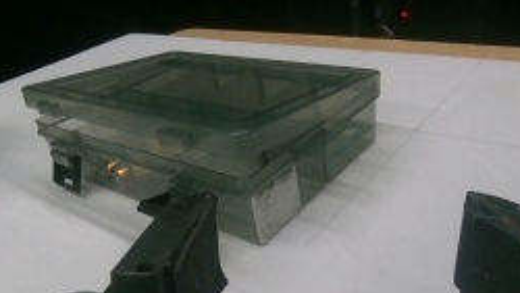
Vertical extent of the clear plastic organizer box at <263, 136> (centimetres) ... 6.2
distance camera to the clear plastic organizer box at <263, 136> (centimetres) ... 21.0
